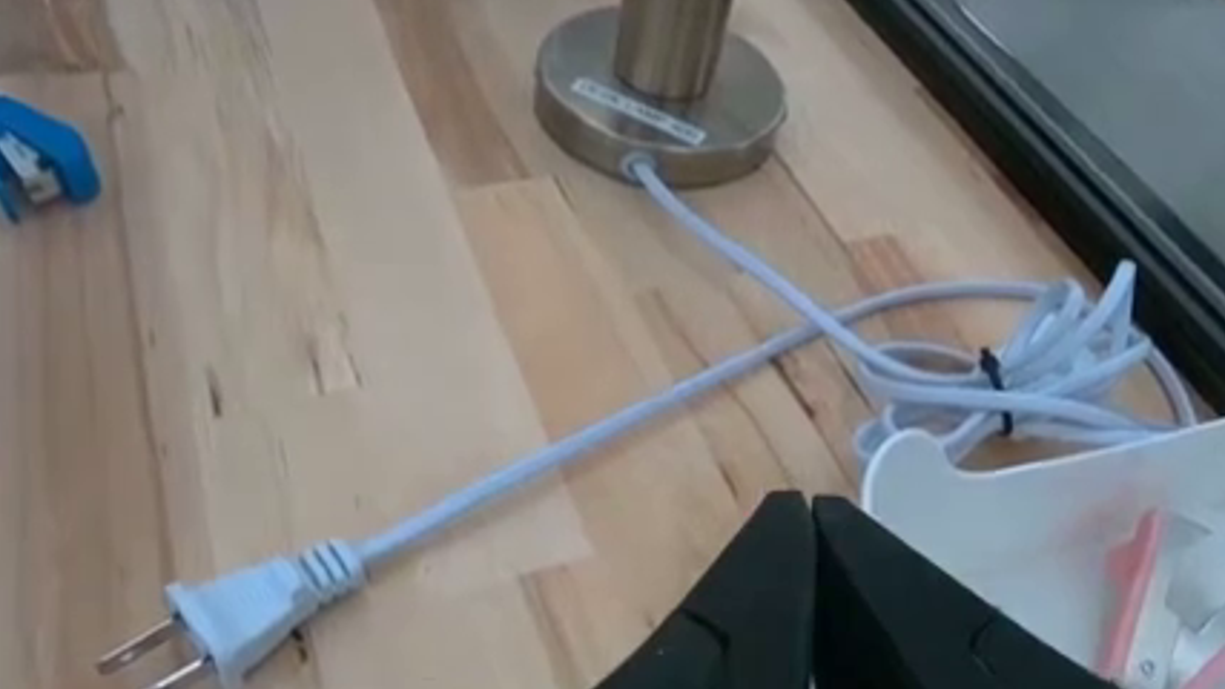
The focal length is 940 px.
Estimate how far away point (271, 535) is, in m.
0.23
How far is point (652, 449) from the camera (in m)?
0.27
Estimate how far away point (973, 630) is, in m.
0.07
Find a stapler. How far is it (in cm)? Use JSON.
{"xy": [27, 147], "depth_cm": 27.5}
